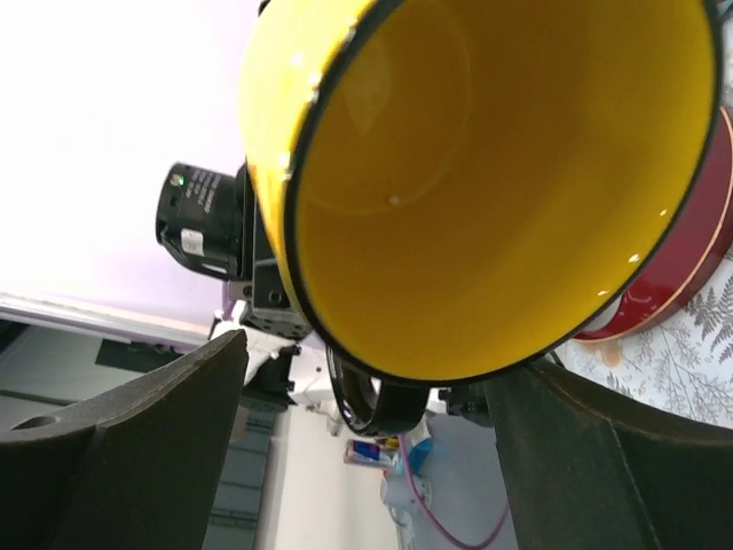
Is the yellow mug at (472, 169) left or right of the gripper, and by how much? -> About 3.3 centimetres to the right, I think.
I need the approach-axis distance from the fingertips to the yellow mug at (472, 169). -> Something like 3.3 centimetres.
